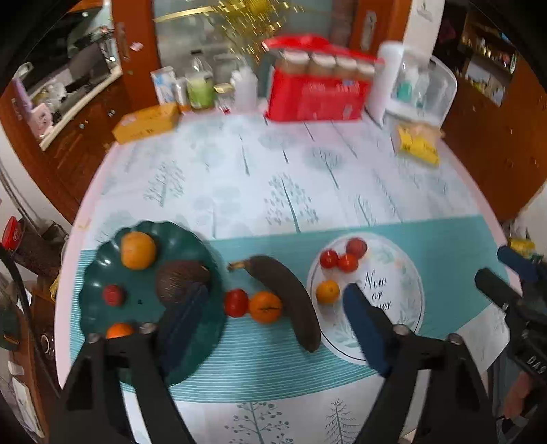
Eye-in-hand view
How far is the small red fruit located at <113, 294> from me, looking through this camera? Around 21.5 cm.
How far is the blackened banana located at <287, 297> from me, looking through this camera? Around 23.7 cm.
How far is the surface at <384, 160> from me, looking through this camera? Around 43.6 cm.
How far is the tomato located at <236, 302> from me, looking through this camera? Around 23.1 cm.
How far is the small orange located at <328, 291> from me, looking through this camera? Around 23.8 cm.
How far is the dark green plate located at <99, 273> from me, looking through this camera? Around 24.0 cm.
